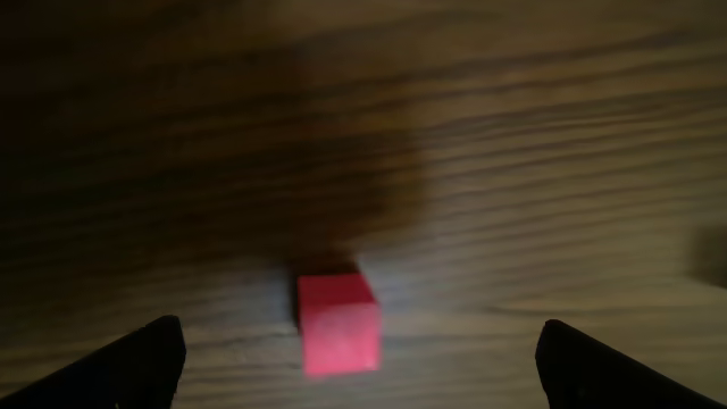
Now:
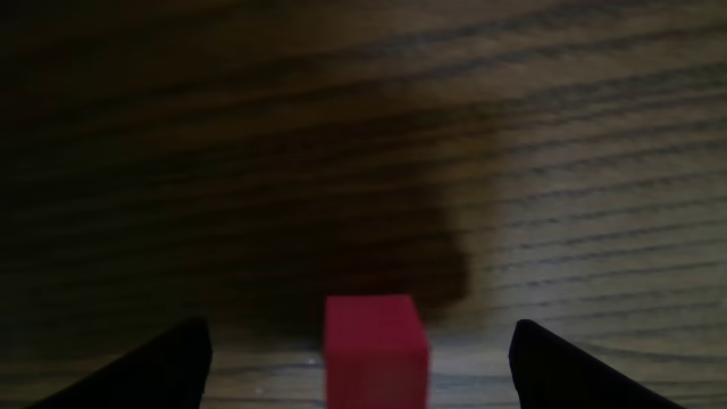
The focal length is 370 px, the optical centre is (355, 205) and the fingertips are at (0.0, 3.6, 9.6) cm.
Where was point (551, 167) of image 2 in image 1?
[459, 174]
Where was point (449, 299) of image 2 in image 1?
[390, 276]
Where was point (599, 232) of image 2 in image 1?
[496, 222]
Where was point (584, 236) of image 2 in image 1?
[486, 225]
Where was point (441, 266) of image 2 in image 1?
[383, 252]
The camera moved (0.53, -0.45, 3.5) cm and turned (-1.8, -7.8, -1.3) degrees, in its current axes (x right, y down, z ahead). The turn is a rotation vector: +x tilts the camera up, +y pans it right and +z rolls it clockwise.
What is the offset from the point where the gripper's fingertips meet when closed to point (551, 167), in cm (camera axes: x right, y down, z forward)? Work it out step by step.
Same point in image 1: (459, 174)
Lens distortion: small
With the camera's turn undone = (459, 174) rotated by (1.8, 7.8, 1.3) degrees = (517, 163)
Shift in x = 517 - 551 = -34 px
Pixels from centre = 517 - 355 = 162 px
Depth = (focal length * move right - pixels from centre * move ahead) / shift = (370 * 0.53 - 162 * 3.5) / (-34) = (196.1 - 567) / (-34) = -370.9 / (-34) = 10.9 cm
Right of the camera = (x - centre x) * depth / focal length = (551 - 355) * 10.9 / 370 = 5.8 cm
Down from the camera = (y - centre y) * depth / focal length = (167 - 205) * 10.9 / 370 = -1.1 cm
Offset = (right, down, depth) - fingertips = (5.8, -1.1, 10.9) - (0.0, 3.6, 9.6) = (5.8, -4.7, 1.3) cm
Between the fingers? no
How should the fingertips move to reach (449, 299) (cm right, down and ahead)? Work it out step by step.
Same point in image 1: (390, 276)
Lens distortion: small
With the camera's turn undone = (390, 276) rotated by (1.8, 7.8, 1.3) degrees = (440, 267)
Shift in y = 267 - 299 = -32 px
Pixels from centre = 267 - 205 = 62 px
Depth = (focal length * move down - pixels from centre * move ahead) / shift = (370 * (-0.45) - 62 * 3.5) / (-32) = (-166.5 - 217) / (-32) = -383.5 / (-32) = 12.0 cm
Right of the camera = (x - centre x) * depth / focal length = (449 - 355) * 12.0 / 370 = 3.0 cm
Down from the camera = (y - centre y) * depth / focal length = (299 - 205) * 12.0 / 370 = 3.0 cm
Offset = (right, down, depth) - fingertips = (3.0, 3.0, 12.0) - (0.0, 3.6, 9.6) = (3.0, -0.6, 2.4) cm
Between the fingers? no
